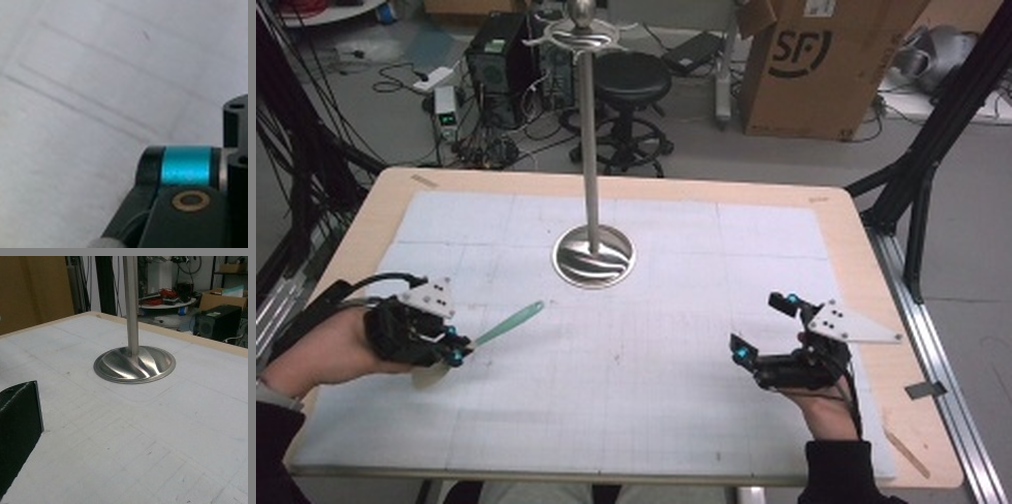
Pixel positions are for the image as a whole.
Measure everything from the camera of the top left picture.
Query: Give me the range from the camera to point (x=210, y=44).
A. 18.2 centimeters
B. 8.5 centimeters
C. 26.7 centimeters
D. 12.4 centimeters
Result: A
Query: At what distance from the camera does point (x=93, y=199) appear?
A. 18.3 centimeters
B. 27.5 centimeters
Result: A
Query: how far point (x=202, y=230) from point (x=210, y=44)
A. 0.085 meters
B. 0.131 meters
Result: B
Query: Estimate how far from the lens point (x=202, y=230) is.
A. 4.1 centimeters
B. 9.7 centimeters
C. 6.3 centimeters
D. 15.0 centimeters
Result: C
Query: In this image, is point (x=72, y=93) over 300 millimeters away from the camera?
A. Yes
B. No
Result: B
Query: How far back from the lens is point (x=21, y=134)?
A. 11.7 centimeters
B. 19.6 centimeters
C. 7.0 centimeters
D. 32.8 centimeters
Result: B
